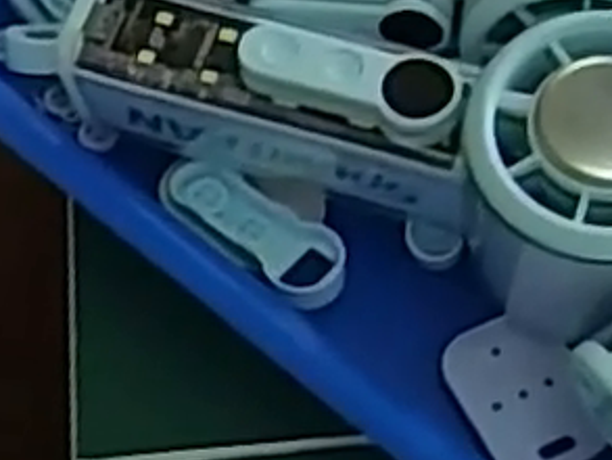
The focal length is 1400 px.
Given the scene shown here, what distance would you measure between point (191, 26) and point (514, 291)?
0.321 feet

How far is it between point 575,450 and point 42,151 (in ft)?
0.465

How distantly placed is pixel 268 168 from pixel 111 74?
43 mm

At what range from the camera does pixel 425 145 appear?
304 mm

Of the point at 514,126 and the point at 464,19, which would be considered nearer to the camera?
the point at 514,126

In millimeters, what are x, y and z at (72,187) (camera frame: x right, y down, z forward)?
(-55, -10, 328)

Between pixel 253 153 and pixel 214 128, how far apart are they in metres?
0.011

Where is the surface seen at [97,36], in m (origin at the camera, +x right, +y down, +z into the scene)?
(-0.049, -0.045, 0.324)

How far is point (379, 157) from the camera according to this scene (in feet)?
1.014

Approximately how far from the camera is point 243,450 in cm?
32.0

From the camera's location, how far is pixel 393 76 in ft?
0.992

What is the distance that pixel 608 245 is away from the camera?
0.899 ft

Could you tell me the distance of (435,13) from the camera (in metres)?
0.333

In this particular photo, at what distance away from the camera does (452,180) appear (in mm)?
304

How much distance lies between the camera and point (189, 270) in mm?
316

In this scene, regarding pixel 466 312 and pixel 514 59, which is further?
pixel 466 312

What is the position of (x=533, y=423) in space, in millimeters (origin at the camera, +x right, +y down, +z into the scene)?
(52, 44, 319)

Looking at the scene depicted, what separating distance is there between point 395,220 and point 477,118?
0.052 metres

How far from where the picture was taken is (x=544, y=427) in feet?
1.046

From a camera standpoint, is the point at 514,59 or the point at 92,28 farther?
the point at 92,28

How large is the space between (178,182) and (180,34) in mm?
40
